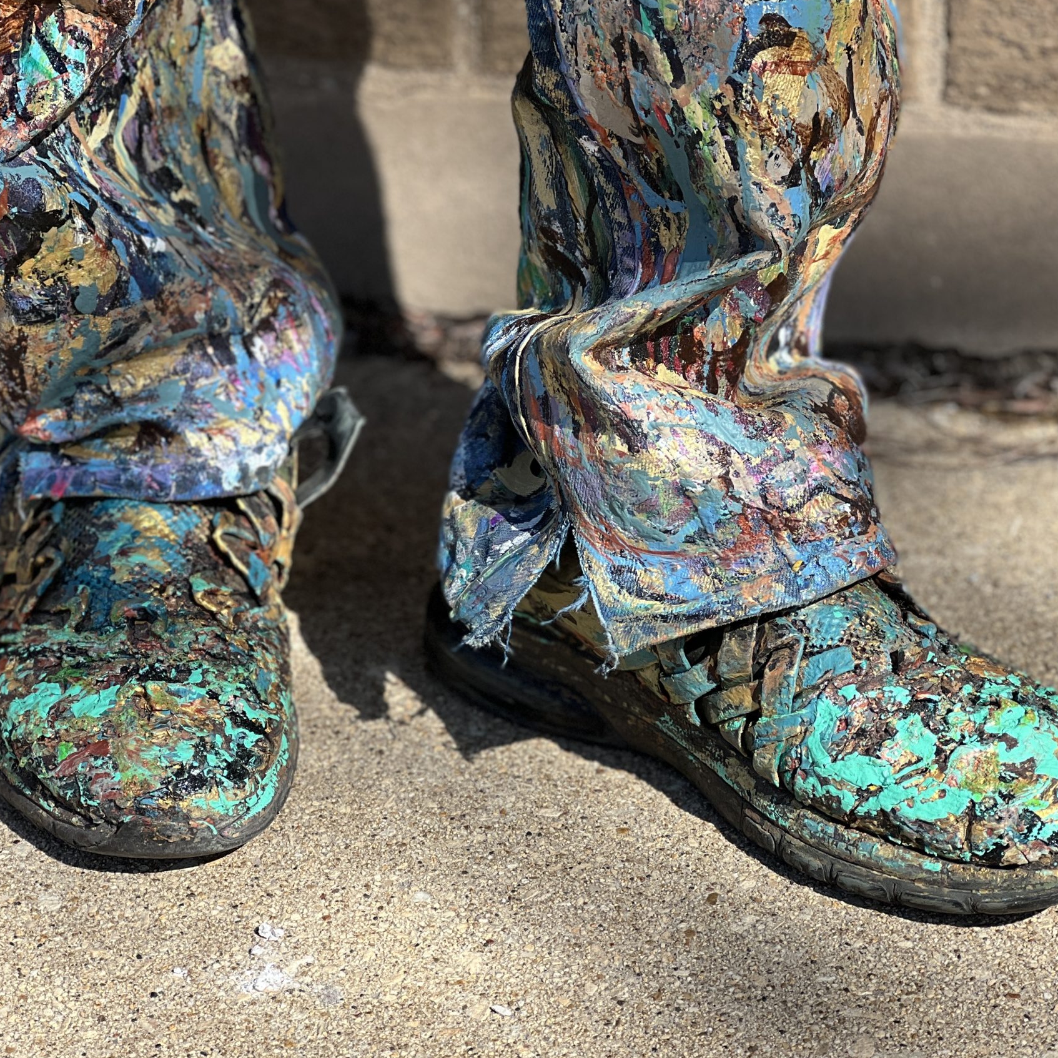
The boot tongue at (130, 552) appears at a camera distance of 96 cm.
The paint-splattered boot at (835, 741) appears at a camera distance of 88 cm.
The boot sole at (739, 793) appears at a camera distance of 90 cm.
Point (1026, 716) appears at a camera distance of 88 cm.
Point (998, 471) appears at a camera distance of 119 cm.
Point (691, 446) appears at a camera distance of 88 cm.
